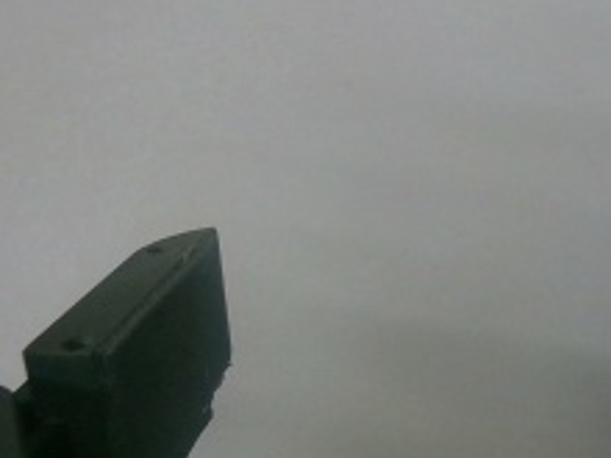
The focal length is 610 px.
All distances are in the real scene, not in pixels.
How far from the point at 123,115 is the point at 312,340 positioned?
0.092m

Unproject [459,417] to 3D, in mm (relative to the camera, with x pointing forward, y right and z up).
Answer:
(119, 32, -39)

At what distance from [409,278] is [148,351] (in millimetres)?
73

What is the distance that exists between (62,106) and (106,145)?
0.023 meters

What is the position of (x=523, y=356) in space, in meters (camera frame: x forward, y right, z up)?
(0.121, 0.046, -0.027)

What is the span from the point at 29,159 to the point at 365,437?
12.5 centimetres

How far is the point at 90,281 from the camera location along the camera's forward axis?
15.8 centimetres

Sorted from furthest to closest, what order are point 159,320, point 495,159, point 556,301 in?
point 495,159
point 556,301
point 159,320

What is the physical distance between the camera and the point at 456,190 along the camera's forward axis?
5.73 inches

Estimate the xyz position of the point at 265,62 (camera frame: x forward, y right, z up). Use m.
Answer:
(0.183, -0.011, 0.048)

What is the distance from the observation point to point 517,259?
0.132 metres

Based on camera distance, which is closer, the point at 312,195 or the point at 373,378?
the point at 373,378

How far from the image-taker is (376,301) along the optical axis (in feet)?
0.448

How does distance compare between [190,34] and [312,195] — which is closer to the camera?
[312,195]

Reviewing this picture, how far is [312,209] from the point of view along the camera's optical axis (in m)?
0.153

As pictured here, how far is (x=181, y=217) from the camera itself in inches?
6.38

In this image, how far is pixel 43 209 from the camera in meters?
0.175

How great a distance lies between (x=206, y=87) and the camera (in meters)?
0.184

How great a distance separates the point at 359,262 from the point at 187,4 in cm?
11.1

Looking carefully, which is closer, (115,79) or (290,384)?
(290,384)

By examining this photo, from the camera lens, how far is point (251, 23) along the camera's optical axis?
193 millimetres

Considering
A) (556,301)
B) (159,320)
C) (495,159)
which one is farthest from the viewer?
(495,159)

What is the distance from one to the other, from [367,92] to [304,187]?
0.034 metres
